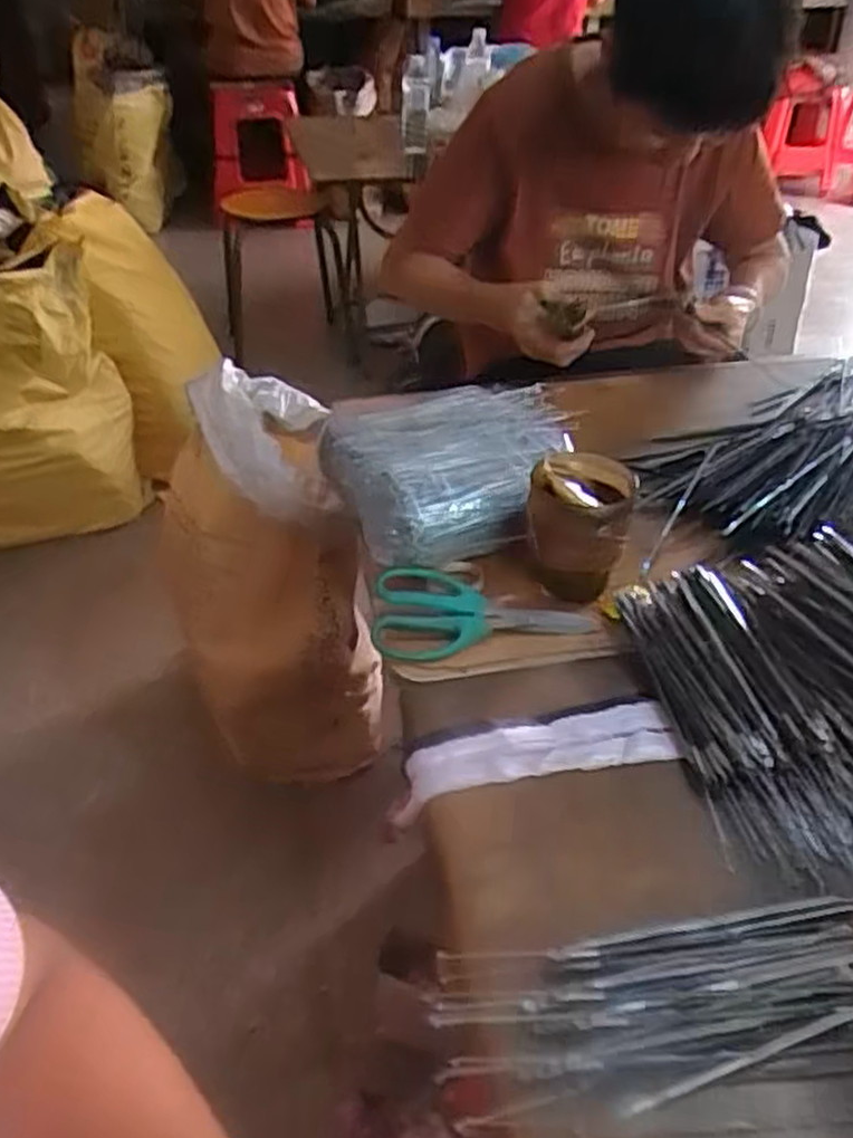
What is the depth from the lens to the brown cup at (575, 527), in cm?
73.1
